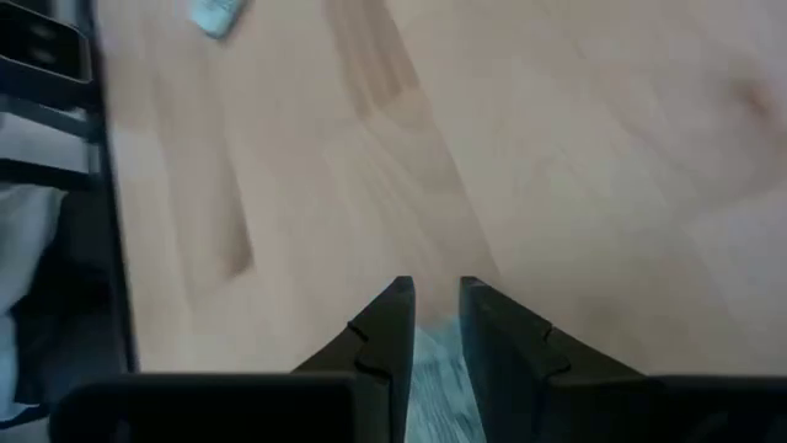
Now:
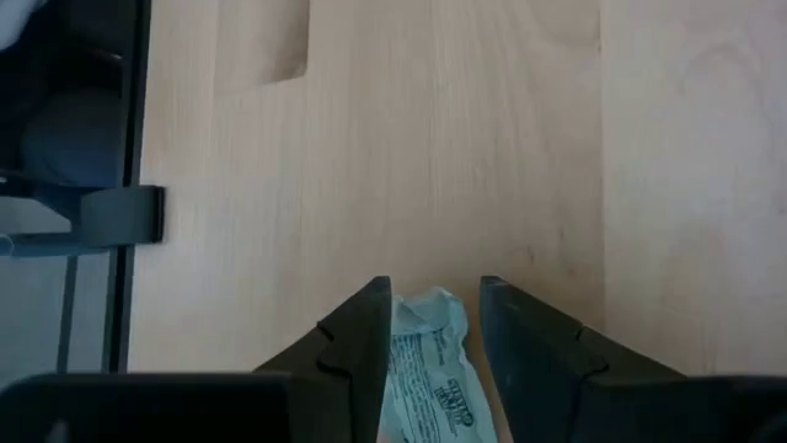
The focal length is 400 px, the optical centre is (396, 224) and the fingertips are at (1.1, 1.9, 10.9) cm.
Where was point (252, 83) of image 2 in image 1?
[217, 283]
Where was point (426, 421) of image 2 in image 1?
out of view
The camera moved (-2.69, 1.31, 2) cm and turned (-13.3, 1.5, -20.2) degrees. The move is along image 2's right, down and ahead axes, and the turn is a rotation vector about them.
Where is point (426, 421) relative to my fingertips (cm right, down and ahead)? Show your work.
Same point in image 1: out of view, so can't triangulate
Depth by eye: about 10.5 cm
Right of the camera = (x - centre x) * depth / focal length = (426 - 396) * 10.5 / 400 = 0.8 cm
Down from the camera = (y - centre y) * depth / focal length = (421 - 224) * 10.5 / 400 = 5.2 cm
Offset = (right, down, depth) - fingertips = (0.8, 5.2, 10.5) - (1.1, 1.9, 10.9) = (-0.3, 3.3, -0.4) cm
Between the fingers? no
